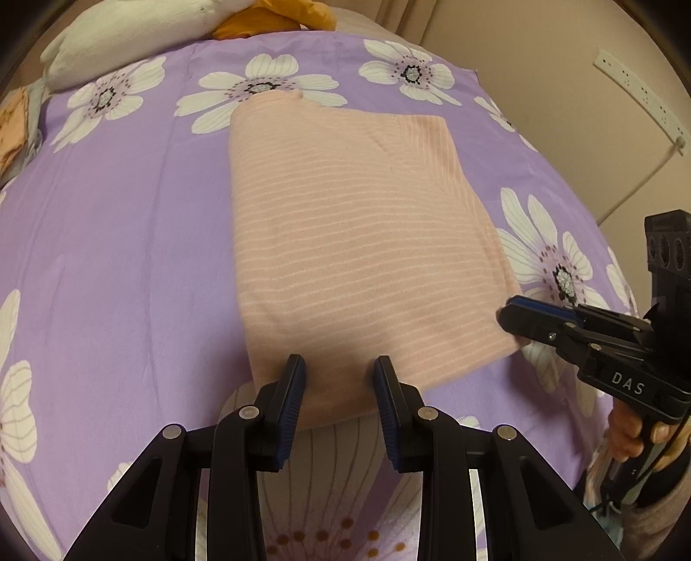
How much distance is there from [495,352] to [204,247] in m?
0.190

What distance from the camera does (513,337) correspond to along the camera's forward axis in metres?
0.145

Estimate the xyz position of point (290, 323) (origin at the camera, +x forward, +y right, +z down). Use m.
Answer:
(0.124, -0.026, 0.013)

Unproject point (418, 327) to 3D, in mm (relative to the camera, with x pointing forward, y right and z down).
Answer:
(133, 38, 16)

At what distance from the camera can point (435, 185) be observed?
18.0cm

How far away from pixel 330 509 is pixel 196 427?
0.251 ft

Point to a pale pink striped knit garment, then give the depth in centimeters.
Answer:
(359, 242), 13.9 centimeters

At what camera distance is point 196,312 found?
0.430ft

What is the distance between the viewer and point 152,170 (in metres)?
0.173

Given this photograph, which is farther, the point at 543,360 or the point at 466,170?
the point at 466,170

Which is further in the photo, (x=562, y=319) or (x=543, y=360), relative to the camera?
(x=543, y=360)

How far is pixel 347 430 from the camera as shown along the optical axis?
0.120 meters

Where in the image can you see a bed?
[112, 242]

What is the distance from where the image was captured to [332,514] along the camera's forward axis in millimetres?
97

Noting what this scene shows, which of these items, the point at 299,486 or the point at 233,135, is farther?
the point at 233,135

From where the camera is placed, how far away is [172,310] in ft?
0.420

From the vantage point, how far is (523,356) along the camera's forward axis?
0.161 metres

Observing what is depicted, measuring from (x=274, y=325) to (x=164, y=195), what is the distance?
5.83 inches

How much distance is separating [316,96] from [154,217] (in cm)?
26.7
